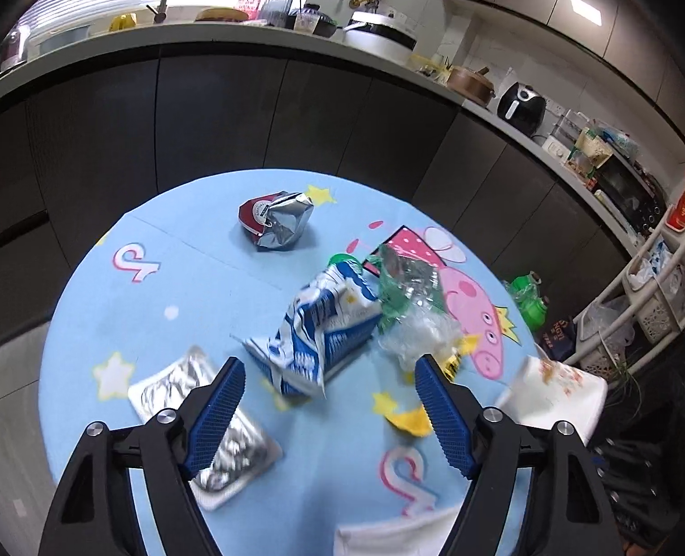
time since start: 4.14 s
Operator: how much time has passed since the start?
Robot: 4.14 s
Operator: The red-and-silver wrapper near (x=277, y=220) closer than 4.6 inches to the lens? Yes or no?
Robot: no
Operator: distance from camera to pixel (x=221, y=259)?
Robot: Around 9.8 inches.
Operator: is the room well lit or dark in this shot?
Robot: it's fairly well lit, so the table and counter are easy to see.
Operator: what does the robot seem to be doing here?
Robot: probably clearing trash off the table
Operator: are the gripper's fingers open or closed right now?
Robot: open, with nothing held
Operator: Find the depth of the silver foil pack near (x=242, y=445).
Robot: 5.6 inches.
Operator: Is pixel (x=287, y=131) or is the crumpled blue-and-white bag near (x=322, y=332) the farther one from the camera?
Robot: Pixel (x=287, y=131), by depth.
